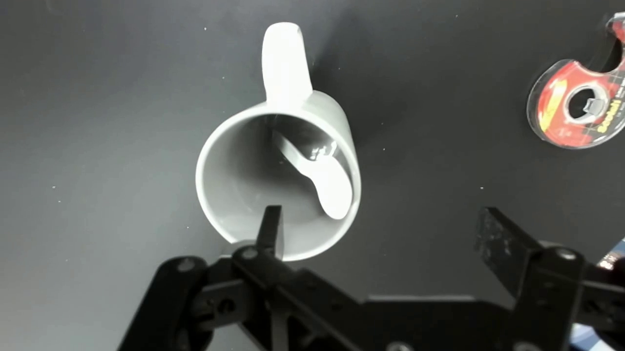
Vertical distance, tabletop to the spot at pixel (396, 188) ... 0.0cm.
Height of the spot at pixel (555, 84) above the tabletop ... 1.6cm.
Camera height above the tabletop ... 29.1cm.
